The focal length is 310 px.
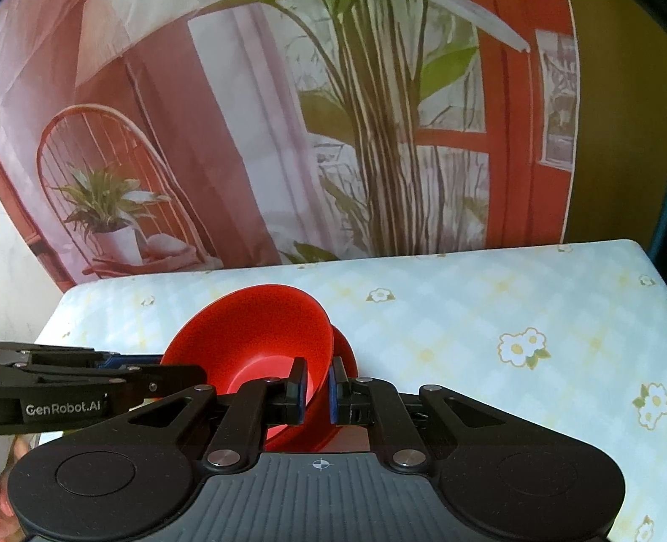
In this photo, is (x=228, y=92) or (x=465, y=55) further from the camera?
(x=228, y=92)

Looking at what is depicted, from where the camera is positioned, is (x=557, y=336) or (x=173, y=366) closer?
(x=173, y=366)

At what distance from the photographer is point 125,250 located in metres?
0.511

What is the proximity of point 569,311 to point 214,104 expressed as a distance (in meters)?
0.422

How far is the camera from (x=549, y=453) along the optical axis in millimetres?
46

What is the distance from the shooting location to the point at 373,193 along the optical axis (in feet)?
1.155

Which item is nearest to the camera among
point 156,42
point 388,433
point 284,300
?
point 388,433

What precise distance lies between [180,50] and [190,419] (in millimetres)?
372

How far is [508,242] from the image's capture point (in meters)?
0.333

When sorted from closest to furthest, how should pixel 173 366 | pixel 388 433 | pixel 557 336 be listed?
pixel 388 433, pixel 173 366, pixel 557 336

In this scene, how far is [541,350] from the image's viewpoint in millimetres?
204

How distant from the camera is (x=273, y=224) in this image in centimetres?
42.0

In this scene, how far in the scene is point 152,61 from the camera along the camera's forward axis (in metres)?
0.267

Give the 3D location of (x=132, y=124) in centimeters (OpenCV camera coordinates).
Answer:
(-27.0, -20.5, 33.2)

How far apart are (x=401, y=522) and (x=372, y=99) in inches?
12.47

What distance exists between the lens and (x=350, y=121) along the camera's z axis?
29.9 cm

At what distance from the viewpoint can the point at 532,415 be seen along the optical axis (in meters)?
0.169

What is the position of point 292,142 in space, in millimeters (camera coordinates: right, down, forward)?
(-44, -145, 330)

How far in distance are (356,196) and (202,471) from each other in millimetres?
339

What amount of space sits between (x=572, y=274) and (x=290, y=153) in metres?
0.333

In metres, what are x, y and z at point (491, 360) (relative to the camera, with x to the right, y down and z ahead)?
(0.122, 0.066, 0.213)

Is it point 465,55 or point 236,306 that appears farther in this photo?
point 465,55

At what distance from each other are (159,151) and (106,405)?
14.61 inches
